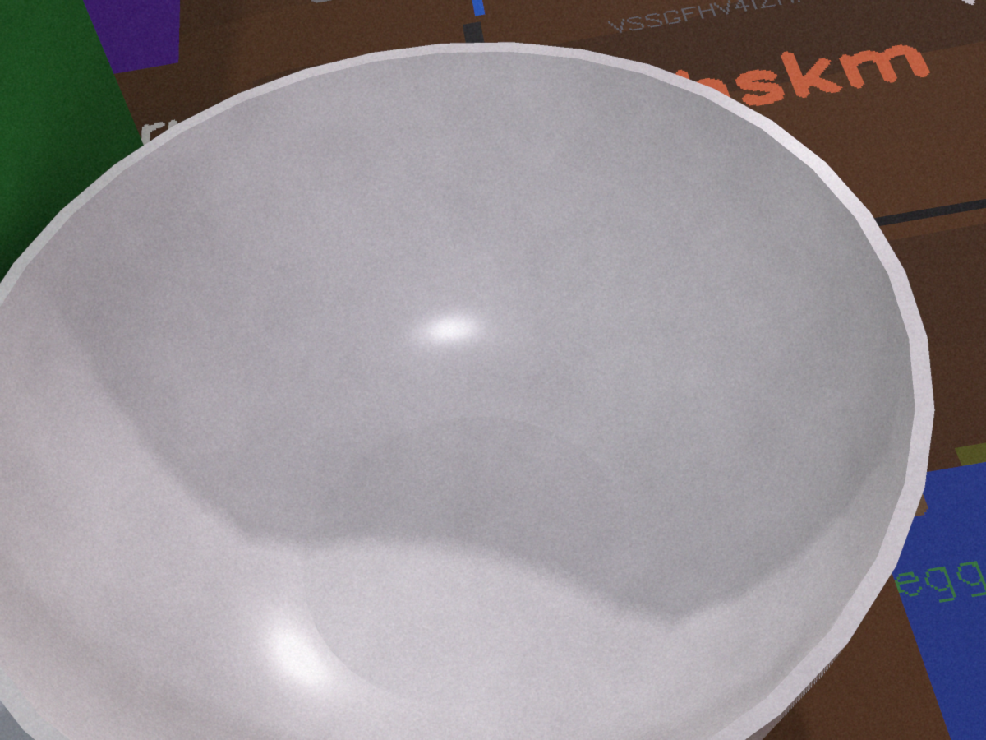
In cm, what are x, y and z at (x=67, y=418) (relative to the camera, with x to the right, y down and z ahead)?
(-8.5, 1.0, 27.3)

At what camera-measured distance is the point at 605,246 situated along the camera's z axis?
0.303 metres

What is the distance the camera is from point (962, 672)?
0.265 metres

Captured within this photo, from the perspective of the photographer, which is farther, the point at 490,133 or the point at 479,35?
the point at 479,35

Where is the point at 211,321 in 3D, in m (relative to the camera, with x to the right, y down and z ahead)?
(-0.062, -0.011, 0.301)

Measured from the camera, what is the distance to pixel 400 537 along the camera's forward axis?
0.293 meters

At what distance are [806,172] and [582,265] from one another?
6.3cm

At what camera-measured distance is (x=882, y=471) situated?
0.763ft

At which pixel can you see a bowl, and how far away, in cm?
(453, 414), 31.1 cm

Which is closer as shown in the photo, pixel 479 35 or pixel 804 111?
pixel 804 111

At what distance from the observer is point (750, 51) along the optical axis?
1.254 feet

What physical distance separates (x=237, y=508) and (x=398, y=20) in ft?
0.580

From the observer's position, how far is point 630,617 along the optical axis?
0.275 meters

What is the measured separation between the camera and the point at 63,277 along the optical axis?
273mm

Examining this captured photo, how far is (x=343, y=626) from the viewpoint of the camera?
28.2 cm

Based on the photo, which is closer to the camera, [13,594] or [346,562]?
[13,594]

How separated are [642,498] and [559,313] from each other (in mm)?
48

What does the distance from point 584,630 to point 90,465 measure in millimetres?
104
